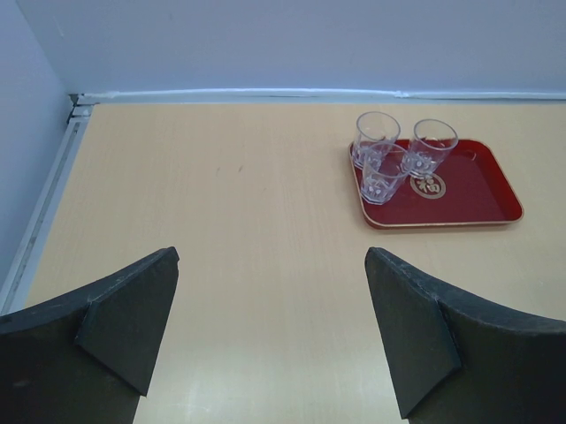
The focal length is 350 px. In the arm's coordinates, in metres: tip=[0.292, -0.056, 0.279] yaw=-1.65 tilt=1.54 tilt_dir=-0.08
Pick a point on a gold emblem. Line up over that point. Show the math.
Gold emblem: at (431, 187)
Spot straight below the gripper: (266, 386)
Error right in the image ≈ 0.243 m
Error up in the image ≈ 0.278 m
Image right, in the arm's axes = (cos(yaw), sin(yaw)) = (cos(-1.65), sin(-1.65)) = (-0.079, -0.997)
Image up, in the arm's axes = (-sin(yaw), cos(yaw)) = (0.997, -0.079)
Move = error right × image right + error up × image up = 0.243 × (-0.079, -0.997) + 0.278 × (0.997, -0.079) = (0.258, -0.264) m
Goal = tip + move = (0.292, -0.056) + (0.258, -0.264) = (0.550, -0.320) m
Distance to move = √(0.258² + (-0.264)²) = 0.369 m
Lined up to begin with (within 0.02 m)? 0.369 ≥ 0.02, so no
